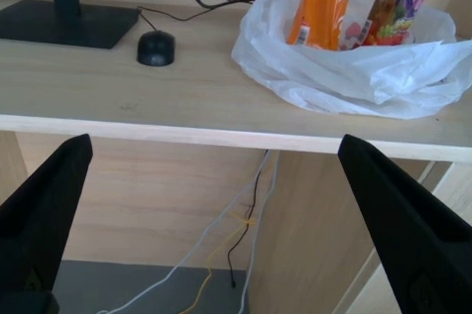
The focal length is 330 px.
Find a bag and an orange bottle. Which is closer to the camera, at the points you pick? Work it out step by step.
Bag: at (400, 81), depth ≈ 27.0 cm
Orange bottle: at (316, 27), depth ≈ 42.6 cm
Compare the depths: 27.0 < 42.6
Answer: bag
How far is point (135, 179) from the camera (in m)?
0.96
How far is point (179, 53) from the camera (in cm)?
47.4
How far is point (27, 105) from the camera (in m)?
0.33
